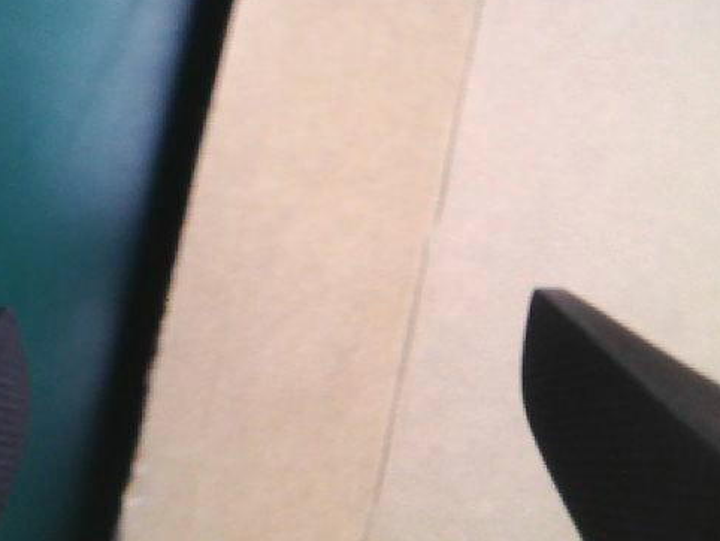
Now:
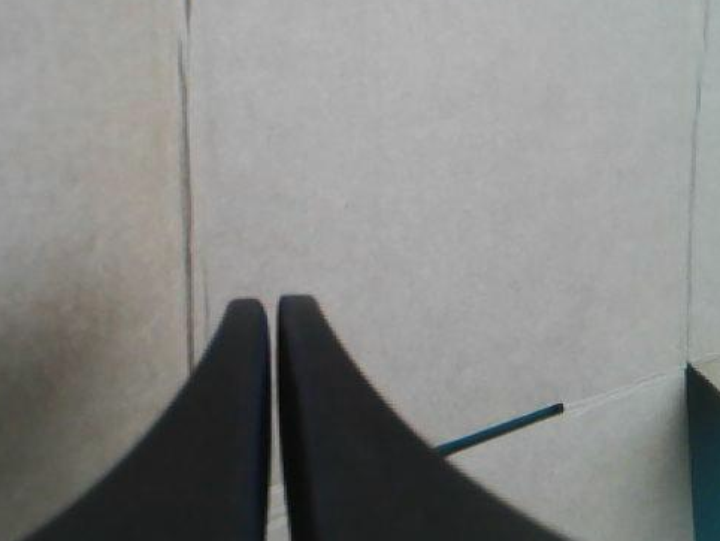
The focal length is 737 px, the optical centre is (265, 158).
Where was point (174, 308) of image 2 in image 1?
[388, 404]
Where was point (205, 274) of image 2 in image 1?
[411, 387]
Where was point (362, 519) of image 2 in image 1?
on the gripper
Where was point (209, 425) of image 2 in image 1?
on the gripper
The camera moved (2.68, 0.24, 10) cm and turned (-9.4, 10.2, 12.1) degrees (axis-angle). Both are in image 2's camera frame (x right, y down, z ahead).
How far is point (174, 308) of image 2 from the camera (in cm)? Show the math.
Same point in image 1: (388, 404)
Lens distortion: small
Without the rotation = (388, 404) rotated by (9.4, -10.2, -12.1) degrees = (288, 257)
Shift in x = 288 − 174 = 114 px
Pixels from centre = 288 − 265 = 23 px
Depth = (focal length × move right − pixels from centre × move ahead) / shift = (737 × 2.68 − 23 × 10) / 114 = (1975.16 − 230) / 114 = 1745.16 / 114 = 15.3 cm
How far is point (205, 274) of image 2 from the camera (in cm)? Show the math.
Same point in image 1: (411, 387)
Lens distortion: small
Without the rotation = (411, 387) rotated by (9.4, -10.2, -12.1) degrees = (306, 237)
Shift in x = 306 − 205 = 101 px
Pixels from centre = 306 − 265 = 41 px
Depth = (focal length × move right − pixels from centre × move ahead) / shift = (737 × 2.68 − 41 × 10) / 101 = (1975.16 − 410) / 101 = 1565.16 / 101 = 15.5 cm
